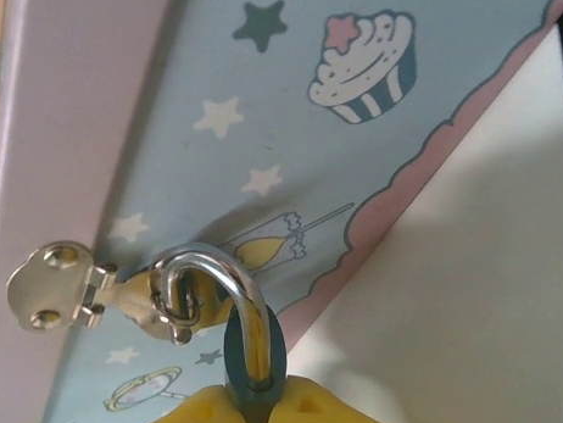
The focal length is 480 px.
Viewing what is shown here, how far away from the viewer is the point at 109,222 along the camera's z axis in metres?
0.079

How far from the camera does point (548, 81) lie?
0.258 ft

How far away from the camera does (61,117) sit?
66 millimetres

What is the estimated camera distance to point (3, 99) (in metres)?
0.063

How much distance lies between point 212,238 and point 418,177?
41mm

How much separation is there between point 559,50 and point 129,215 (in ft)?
0.239

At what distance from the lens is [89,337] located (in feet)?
0.313

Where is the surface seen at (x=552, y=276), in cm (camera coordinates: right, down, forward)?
(4.0, 1.0, 7.4)

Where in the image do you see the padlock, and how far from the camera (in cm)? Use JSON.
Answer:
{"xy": [255, 352], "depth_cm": 8.2}

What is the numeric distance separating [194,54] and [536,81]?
5.4 cm

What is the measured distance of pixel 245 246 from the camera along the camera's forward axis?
0.306 feet

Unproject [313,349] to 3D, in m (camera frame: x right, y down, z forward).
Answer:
(0.008, 0.035, 0.120)

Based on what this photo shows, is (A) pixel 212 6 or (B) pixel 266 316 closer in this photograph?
(A) pixel 212 6

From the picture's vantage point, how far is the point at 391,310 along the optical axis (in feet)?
0.329

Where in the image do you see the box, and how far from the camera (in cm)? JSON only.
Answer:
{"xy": [261, 85], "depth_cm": 7.2}

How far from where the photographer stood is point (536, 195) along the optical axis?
78 millimetres

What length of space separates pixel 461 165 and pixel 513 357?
0.035 m

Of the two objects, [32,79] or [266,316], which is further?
[266,316]

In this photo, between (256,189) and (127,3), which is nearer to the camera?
(127,3)
